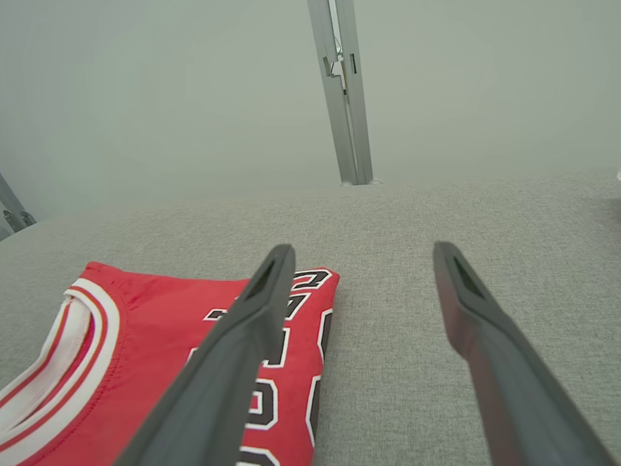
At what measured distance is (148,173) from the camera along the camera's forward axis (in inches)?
36.40

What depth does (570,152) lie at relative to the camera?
2.089 ft

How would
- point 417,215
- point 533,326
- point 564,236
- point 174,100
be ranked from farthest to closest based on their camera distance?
point 174,100, point 417,215, point 564,236, point 533,326

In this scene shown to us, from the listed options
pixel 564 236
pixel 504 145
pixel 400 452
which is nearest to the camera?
pixel 400 452

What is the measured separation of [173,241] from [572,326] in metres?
0.40

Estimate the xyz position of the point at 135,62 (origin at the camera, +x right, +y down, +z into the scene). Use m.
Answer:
(-0.372, -0.366, 0.768)

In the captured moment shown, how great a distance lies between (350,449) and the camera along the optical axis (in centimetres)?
19.0

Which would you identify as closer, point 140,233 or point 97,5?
point 140,233

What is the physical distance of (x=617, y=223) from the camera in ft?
0.94

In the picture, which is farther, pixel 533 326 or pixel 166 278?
pixel 166 278

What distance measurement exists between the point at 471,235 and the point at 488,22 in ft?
1.55

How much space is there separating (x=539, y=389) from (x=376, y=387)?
0.553ft

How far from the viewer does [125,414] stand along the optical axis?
8.37 inches

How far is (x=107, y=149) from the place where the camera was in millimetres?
914

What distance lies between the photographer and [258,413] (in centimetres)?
18.5

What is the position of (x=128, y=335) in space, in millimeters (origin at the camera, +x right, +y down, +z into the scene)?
(-127, 72, 259)

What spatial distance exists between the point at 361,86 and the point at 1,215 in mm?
1050

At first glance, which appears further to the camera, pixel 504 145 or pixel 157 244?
pixel 504 145

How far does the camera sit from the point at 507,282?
0.837ft

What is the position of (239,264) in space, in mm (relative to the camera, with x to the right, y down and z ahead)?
(-69, 31, 352)

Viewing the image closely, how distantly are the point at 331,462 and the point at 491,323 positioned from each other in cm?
15.7

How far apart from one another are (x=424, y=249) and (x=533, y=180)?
20.1 cm

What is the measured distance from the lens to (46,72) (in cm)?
83.4
